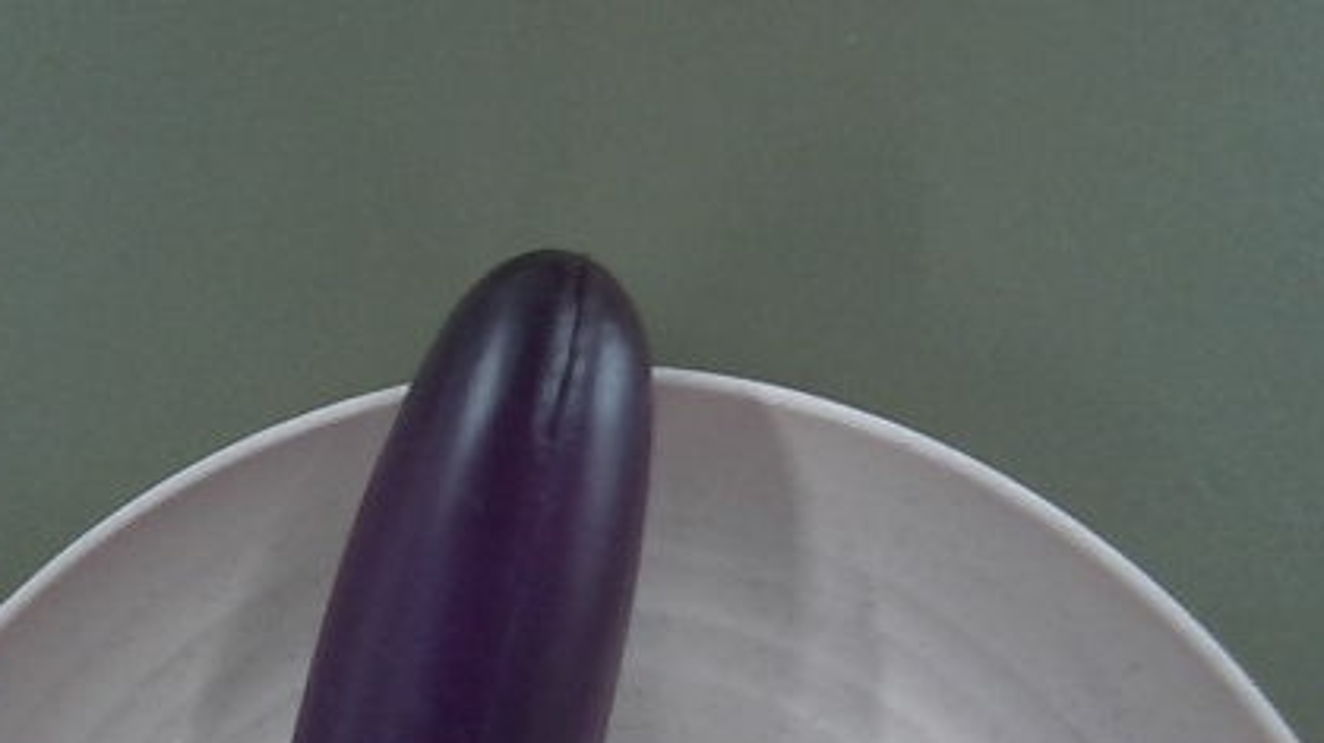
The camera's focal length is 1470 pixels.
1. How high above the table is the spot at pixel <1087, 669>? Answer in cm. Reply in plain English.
The spot at pixel <1087, 669> is 2.1 cm above the table.
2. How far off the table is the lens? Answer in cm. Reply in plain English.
The camera is 23.3 cm above the table.
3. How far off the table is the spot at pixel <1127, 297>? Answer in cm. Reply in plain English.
Relative to the table, the height of the spot at pixel <1127, 297> is 0.0 cm.
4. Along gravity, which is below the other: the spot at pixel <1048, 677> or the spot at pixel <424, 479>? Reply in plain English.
The one that's lower is the spot at pixel <1048, 677>.
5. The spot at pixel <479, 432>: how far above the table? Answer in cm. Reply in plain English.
The spot at pixel <479, 432> is 5.3 cm above the table.
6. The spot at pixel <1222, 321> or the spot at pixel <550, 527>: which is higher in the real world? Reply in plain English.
Of the spot at pixel <1222, 321> and the spot at pixel <550, 527>, the spot at pixel <550, 527> is higher.
